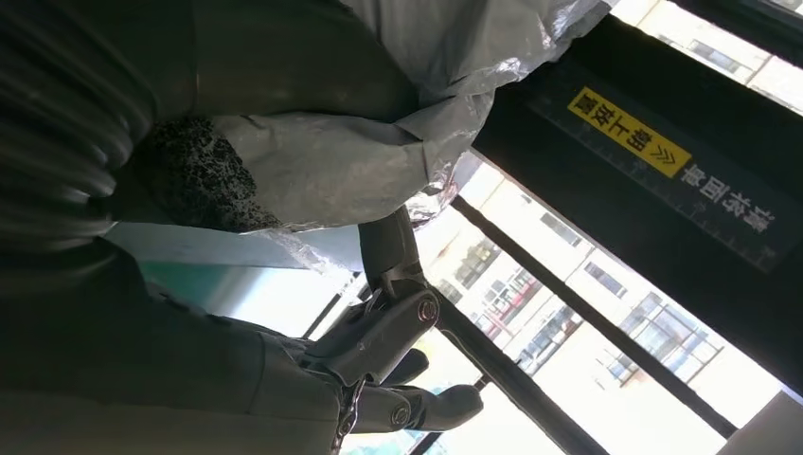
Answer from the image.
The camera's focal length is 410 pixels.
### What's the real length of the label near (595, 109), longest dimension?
9.0cm

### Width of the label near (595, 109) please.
2.1cm

